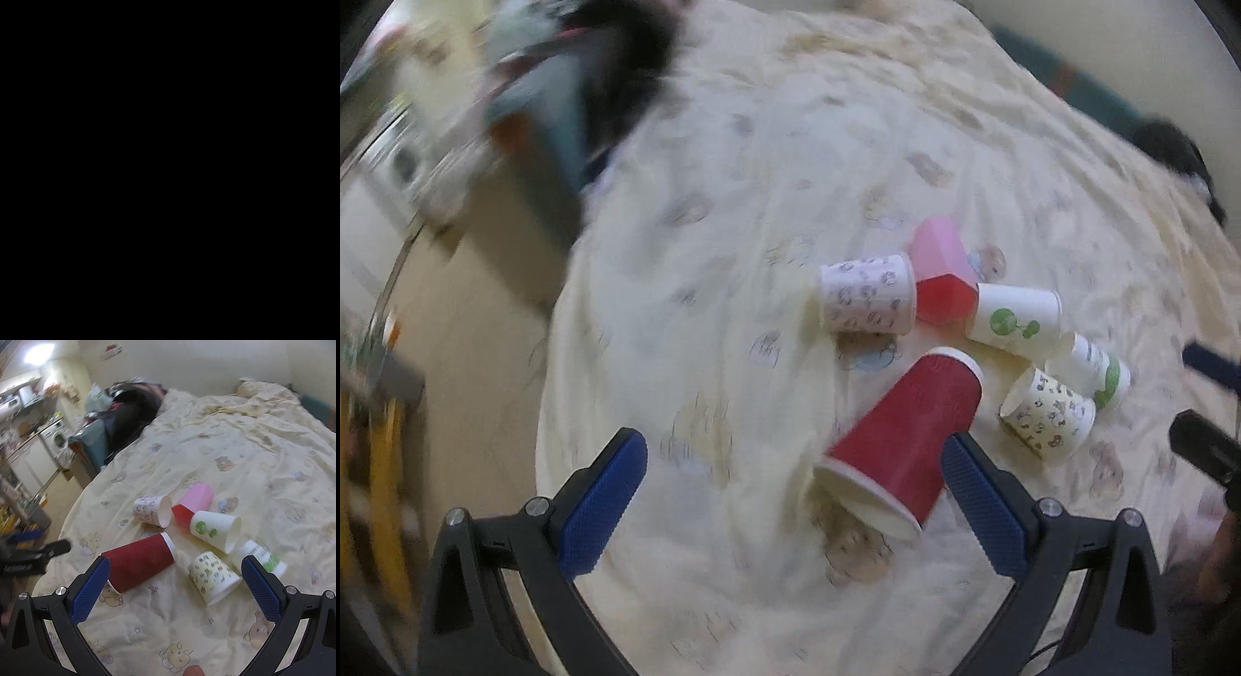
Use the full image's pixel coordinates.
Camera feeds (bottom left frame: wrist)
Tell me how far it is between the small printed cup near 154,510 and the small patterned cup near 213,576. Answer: 17cm
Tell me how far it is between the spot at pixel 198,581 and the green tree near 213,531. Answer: 9cm
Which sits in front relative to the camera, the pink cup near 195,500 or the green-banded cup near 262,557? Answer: The green-banded cup
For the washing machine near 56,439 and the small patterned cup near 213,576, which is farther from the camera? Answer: The washing machine
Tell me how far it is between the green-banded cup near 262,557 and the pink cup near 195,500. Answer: 18cm
